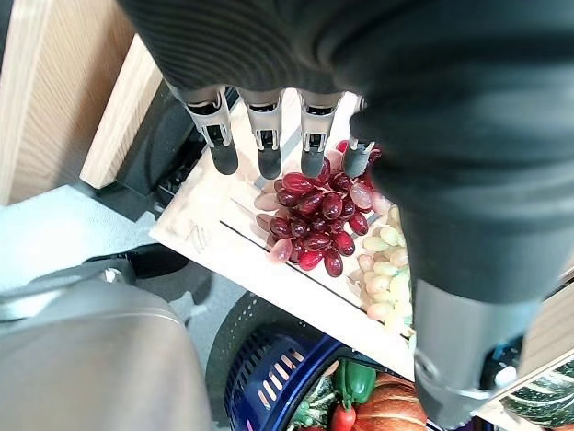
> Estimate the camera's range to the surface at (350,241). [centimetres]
Around 28.3 cm
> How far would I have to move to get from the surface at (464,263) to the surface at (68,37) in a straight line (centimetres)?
Around 19.1 cm
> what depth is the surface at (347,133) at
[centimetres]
Around 28.7 cm
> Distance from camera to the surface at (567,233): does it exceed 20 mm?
Yep
